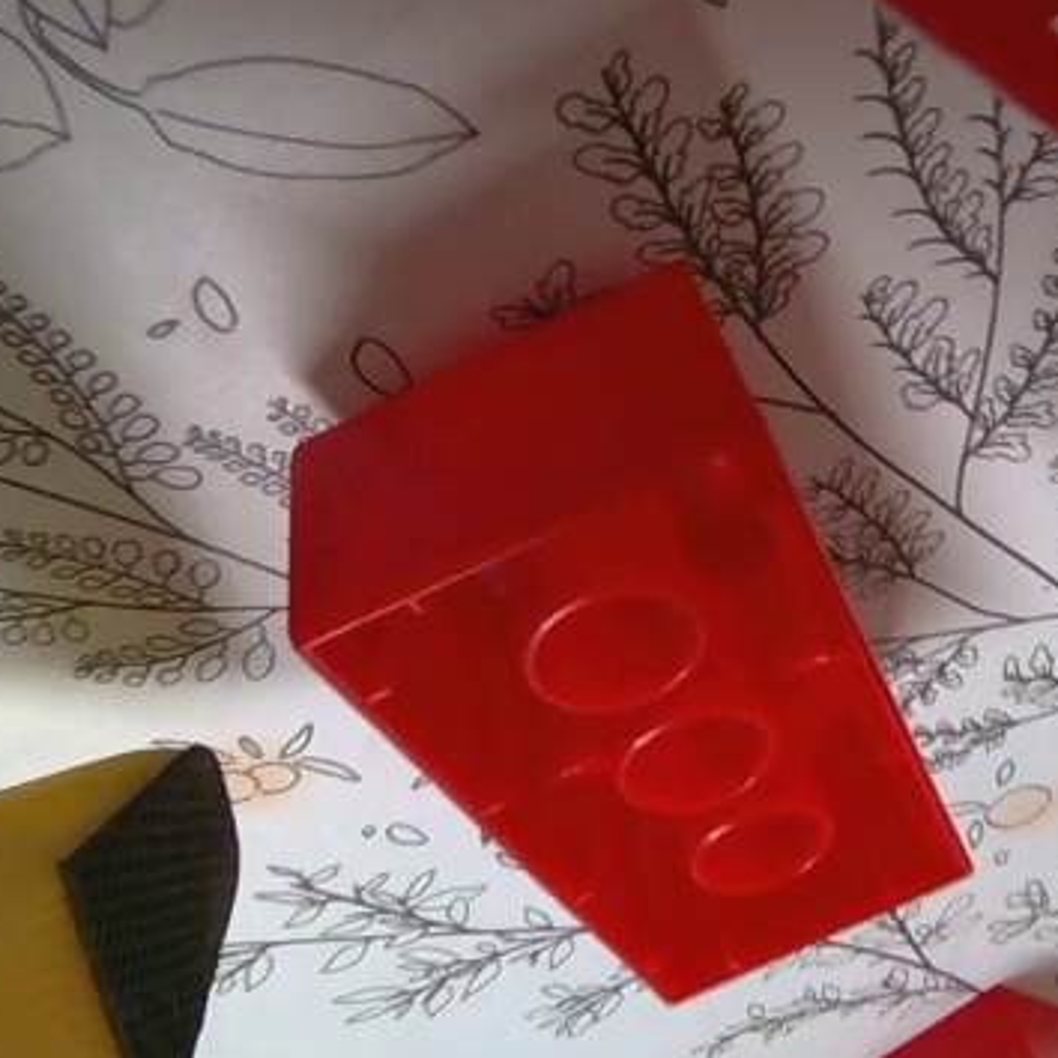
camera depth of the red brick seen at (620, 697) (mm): 82
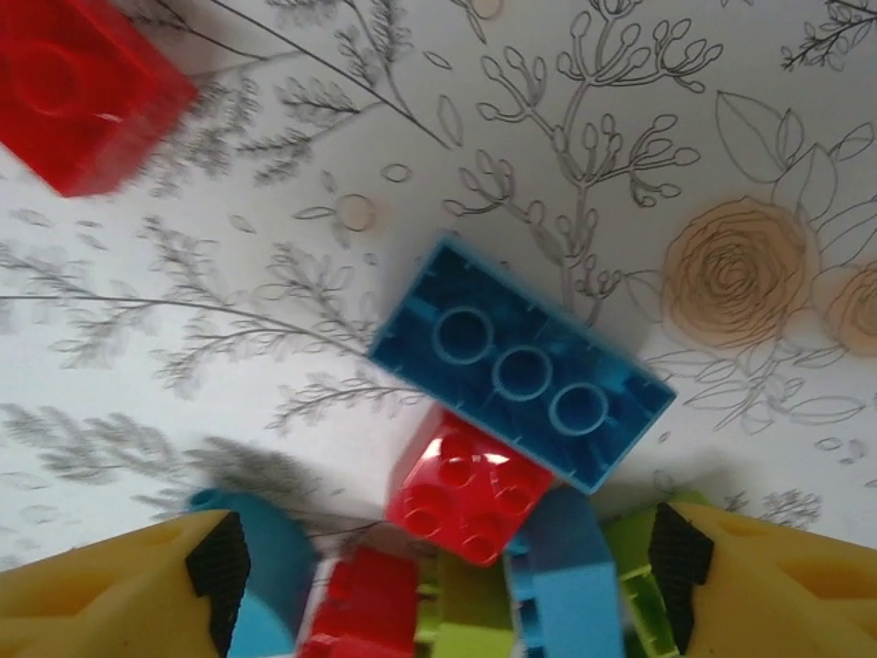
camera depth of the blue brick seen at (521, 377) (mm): 122
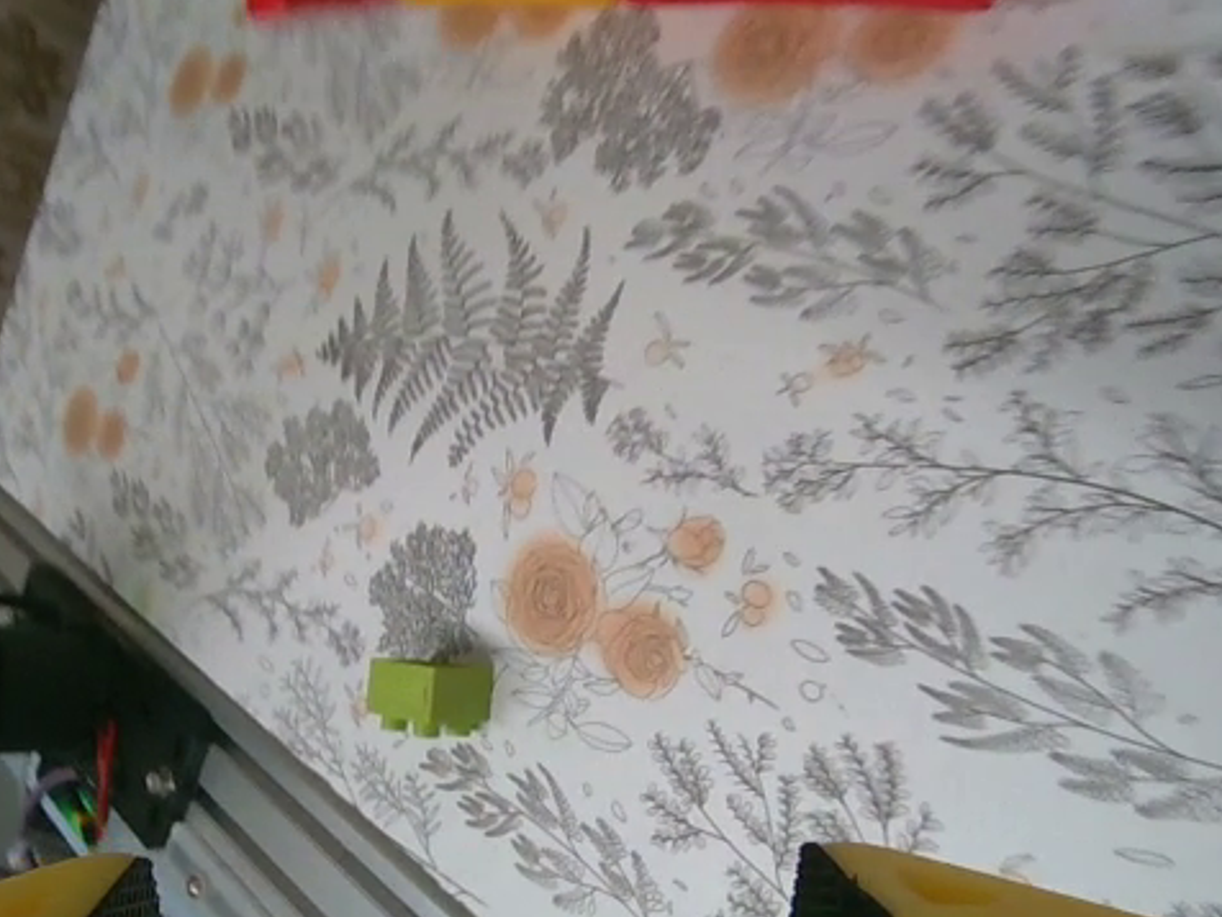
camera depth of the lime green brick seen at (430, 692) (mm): 337
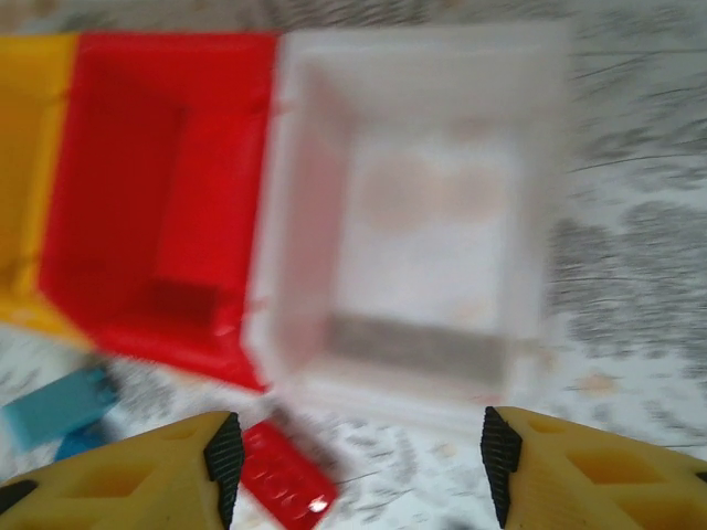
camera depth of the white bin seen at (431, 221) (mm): 247
